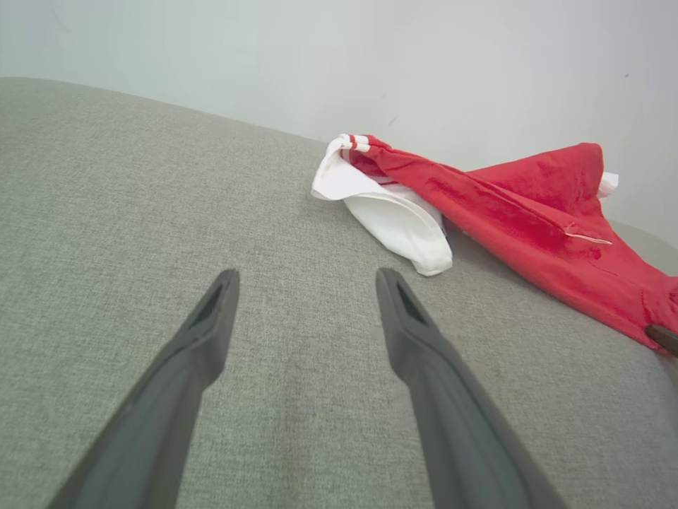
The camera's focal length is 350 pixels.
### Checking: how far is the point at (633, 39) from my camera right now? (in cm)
59.2 centimeters

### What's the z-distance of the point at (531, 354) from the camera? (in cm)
23.0 centimeters

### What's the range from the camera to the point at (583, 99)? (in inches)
25.4 inches

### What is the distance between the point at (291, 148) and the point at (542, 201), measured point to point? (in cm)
24.7 centimeters

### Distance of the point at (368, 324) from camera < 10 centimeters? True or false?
False

